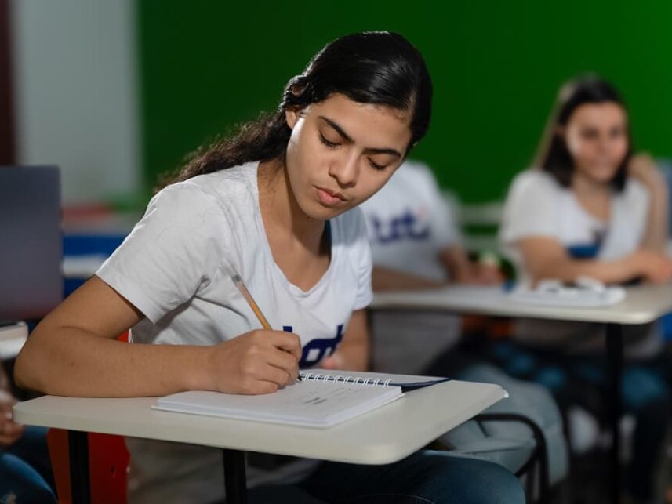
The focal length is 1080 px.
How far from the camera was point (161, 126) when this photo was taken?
6028mm

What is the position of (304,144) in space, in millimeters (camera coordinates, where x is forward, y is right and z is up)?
(1626, -47, 161)

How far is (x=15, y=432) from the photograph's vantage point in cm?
181

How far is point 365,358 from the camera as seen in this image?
209cm

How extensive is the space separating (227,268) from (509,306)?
37.3 inches

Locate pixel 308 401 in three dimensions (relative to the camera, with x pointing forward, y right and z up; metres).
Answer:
(1.39, -0.04, -0.19)

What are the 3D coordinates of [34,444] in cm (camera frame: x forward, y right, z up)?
(178, -50, -32)

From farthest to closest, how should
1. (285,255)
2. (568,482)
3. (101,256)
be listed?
(101,256)
(568,482)
(285,255)

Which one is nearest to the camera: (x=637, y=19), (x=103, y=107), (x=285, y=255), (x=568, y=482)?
(x=285, y=255)

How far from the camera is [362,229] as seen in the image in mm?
1971

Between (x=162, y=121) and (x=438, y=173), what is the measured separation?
5.36 ft

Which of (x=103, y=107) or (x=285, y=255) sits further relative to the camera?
(x=103, y=107)

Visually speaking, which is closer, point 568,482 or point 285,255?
point 285,255

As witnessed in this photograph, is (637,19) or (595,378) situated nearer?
(595,378)

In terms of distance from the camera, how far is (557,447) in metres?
2.16

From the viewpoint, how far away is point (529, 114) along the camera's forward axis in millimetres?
5175

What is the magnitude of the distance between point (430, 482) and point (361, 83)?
58 centimetres

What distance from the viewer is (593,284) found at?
98.3 inches

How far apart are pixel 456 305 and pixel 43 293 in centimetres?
101

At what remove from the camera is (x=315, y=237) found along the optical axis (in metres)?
1.84

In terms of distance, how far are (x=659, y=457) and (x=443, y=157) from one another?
268 cm

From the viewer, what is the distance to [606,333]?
237 cm

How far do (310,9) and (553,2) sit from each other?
47.4 inches
